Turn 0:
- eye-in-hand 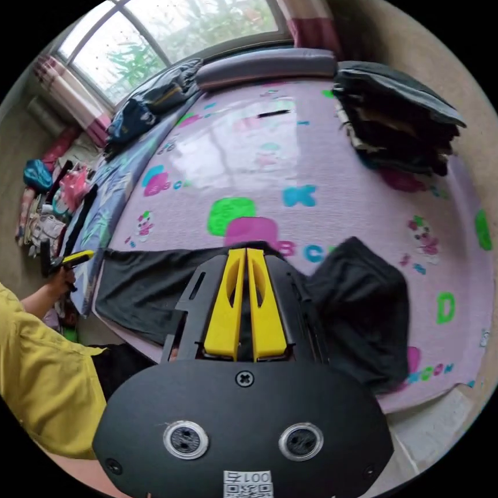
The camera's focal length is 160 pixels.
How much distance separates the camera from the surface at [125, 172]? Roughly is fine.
approximately 77 centimeters
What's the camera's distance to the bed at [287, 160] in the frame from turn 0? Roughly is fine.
approximately 52 centimeters
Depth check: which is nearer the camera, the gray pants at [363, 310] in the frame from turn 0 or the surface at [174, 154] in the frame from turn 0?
the gray pants at [363, 310] in the frame from turn 0
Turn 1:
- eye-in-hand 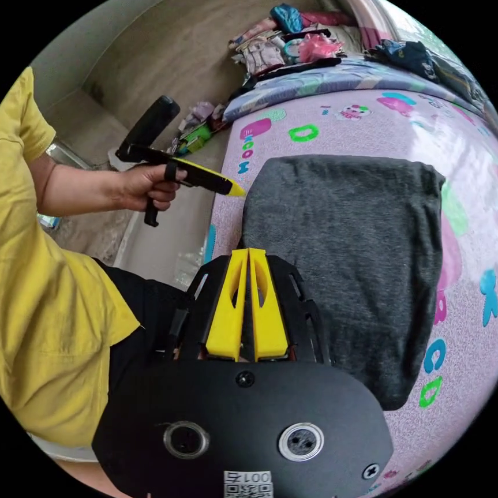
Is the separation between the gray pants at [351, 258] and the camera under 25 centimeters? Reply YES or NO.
YES
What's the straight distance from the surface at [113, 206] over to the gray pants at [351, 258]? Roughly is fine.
approximately 37 centimeters
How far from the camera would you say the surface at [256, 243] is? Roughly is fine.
approximately 26 centimeters
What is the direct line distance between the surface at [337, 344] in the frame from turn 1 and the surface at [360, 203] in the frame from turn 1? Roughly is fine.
approximately 21 centimeters
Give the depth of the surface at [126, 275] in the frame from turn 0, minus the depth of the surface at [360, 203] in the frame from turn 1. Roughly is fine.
32 centimeters
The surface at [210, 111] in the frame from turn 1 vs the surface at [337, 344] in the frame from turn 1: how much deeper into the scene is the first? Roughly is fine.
approximately 205 centimeters
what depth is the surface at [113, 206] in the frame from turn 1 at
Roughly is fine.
approximately 21 centimeters
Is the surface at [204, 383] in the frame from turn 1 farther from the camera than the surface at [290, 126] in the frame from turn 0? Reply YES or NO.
NO
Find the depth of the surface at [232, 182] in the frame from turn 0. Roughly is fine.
approximately 55 centimeters
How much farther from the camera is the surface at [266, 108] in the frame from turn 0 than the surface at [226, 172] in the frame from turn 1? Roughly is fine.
21 centimeters
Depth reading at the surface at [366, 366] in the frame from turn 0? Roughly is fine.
approximately 25 centimeters
